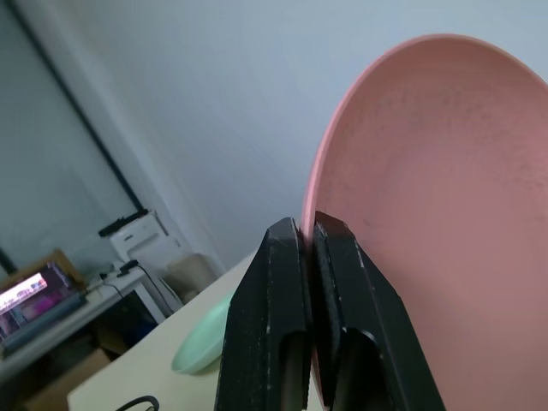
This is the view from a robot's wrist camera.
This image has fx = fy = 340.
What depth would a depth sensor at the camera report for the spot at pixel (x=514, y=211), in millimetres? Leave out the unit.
161
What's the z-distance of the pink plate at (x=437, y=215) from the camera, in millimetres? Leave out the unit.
139
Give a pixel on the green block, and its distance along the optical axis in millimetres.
no green block visible
